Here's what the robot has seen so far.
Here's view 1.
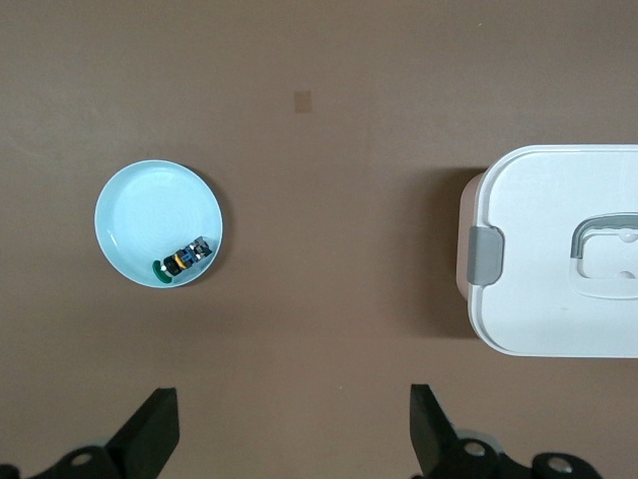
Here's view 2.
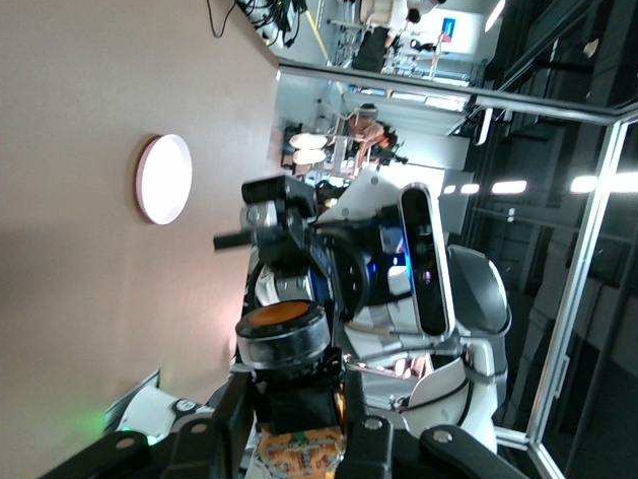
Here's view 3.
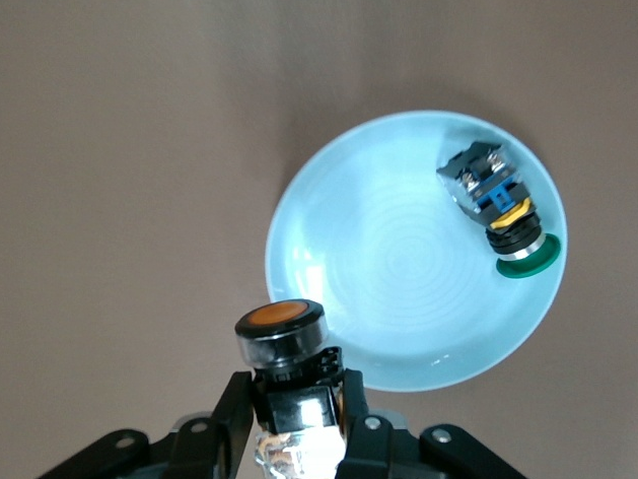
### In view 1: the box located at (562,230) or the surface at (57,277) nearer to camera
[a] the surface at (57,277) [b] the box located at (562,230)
b

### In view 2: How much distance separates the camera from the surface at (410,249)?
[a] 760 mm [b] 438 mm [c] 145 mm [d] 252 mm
d

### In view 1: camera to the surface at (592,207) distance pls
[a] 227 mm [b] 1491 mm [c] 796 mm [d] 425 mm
d

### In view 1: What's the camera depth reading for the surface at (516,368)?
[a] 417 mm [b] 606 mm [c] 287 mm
b

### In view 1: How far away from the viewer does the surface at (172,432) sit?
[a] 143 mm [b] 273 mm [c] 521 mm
a

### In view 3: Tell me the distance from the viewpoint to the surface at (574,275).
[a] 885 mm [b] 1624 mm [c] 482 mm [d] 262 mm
d

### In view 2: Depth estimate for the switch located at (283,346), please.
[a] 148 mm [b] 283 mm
a

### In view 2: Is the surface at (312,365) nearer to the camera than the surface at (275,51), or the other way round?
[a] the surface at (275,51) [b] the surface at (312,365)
b

